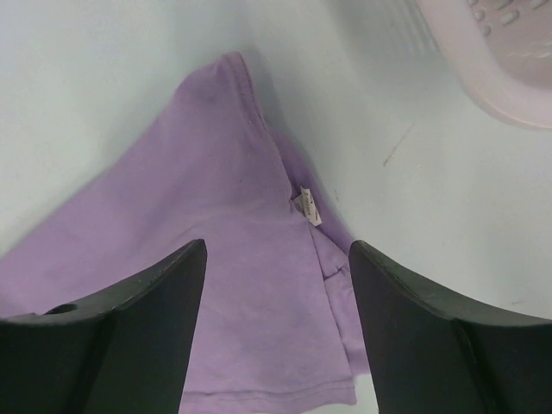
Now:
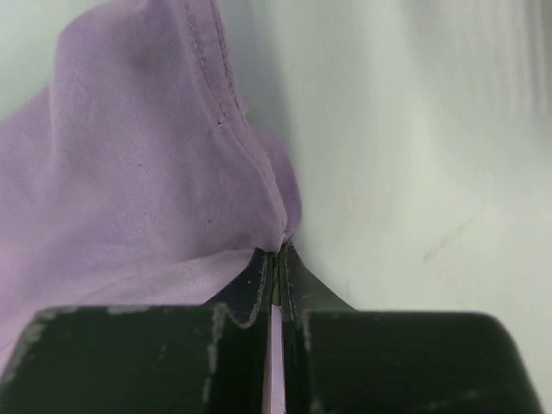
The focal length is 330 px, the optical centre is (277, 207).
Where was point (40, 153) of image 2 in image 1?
[143, 141]
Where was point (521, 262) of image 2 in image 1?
[456, 162]
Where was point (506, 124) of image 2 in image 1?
[414, 70]
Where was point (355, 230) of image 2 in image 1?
[333, 159]
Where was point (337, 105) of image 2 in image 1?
[304, 81]
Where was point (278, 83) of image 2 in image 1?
[267, 76]
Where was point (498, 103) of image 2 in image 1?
[404, 58]
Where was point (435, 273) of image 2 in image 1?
[395, 181]
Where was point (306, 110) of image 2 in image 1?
[286, 88]
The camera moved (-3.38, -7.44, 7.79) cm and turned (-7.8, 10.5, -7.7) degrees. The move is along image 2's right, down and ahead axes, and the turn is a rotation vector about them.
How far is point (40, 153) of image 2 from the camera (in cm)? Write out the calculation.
Match in image 1: (143, 141)
Lens distortion: small
Corrected for the turn = (143, 141) rotated by (7.8, -10.5, 7.7) degrees = (73, 59)
Parallax in y = 59 - 153 = -94 px
Pixels from centre = 59 - 207 = -148 px
Depth = (focal length * move down - pixels from centre * move ahead) / parallax = (330 * (-7.44) - (-148) * 7.79) / (-94) = (-2455.2 - (-1152.92)) / (-94) = -1302.28 / (-94) = 13.9 cm
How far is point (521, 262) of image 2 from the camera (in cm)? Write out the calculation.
Match in image 1: (456, 162)
Lens distortion: too large to triangulate
Depth by eye: about 15.7 cm
